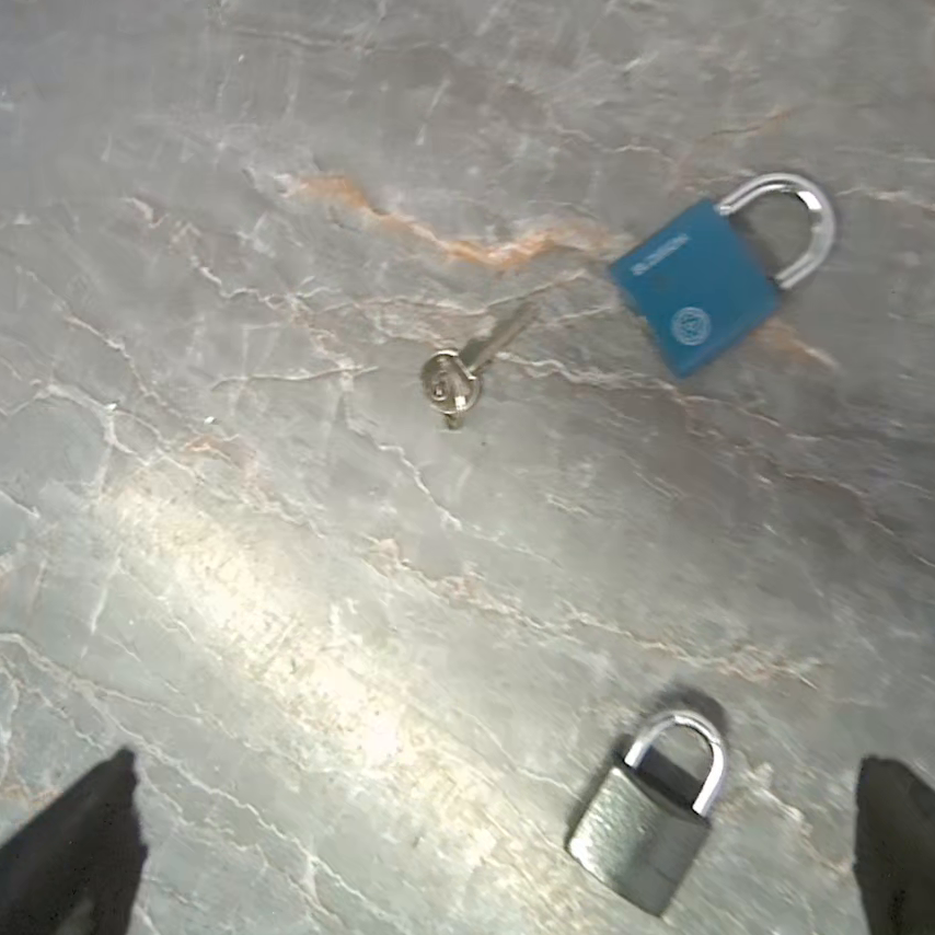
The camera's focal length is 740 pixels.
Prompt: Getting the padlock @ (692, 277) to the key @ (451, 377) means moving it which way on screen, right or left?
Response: left

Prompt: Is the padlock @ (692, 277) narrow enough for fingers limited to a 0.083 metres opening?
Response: Yes

